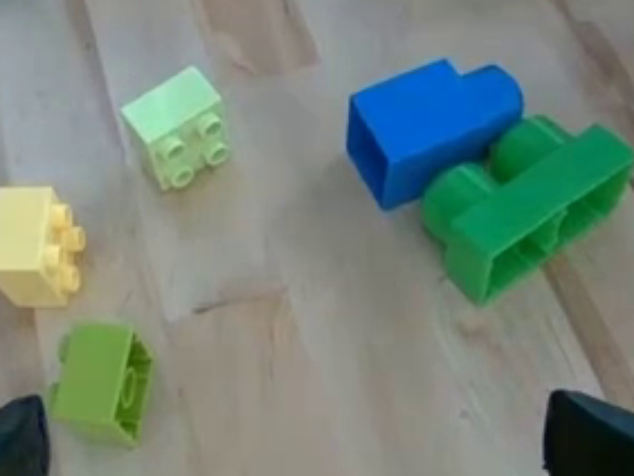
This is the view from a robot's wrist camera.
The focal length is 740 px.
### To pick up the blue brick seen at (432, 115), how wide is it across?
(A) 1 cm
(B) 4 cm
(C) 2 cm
(B) 4 cm

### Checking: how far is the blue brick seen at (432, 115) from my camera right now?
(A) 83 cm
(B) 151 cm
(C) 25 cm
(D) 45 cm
(C) 25 cm

